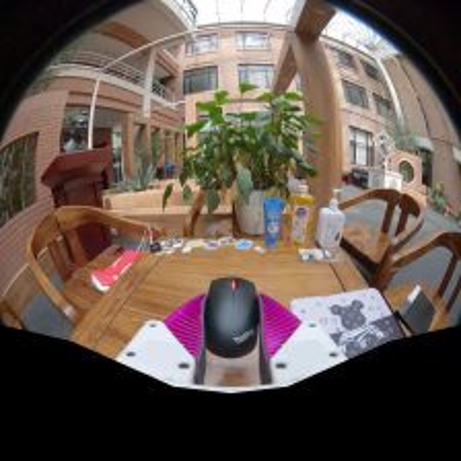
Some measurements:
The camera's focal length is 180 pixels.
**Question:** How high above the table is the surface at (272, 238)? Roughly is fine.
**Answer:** 28mm

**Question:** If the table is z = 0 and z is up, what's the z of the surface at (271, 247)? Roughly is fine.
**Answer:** 0mm

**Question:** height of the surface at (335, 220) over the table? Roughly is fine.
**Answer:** 101mm

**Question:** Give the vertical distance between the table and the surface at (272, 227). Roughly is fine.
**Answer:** 65mm

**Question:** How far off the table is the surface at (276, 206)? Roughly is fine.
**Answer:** 136mm

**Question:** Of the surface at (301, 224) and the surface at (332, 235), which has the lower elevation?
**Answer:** the surface at (332, 235)

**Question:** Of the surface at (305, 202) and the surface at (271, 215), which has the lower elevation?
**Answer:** the surface at (271, 215)

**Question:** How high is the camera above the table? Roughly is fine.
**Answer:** 290mm

